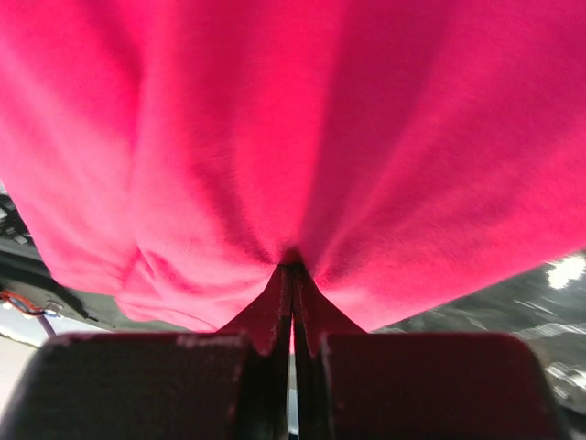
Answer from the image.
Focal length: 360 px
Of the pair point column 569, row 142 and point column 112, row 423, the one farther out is point column 569, row 142.
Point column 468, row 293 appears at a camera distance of 13.1cm.
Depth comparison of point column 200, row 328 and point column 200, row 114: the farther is point column 200, row 328.
